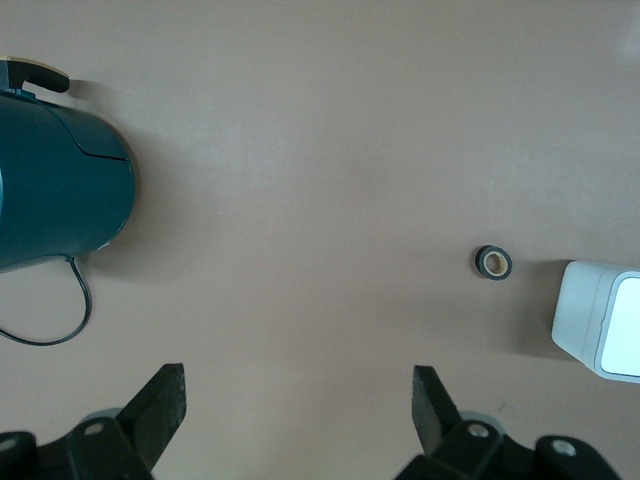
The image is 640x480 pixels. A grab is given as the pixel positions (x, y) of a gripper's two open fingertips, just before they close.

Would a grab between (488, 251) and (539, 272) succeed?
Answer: No

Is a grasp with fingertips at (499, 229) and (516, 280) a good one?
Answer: No

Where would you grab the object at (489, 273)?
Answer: [[482, 281], [501, 242]]

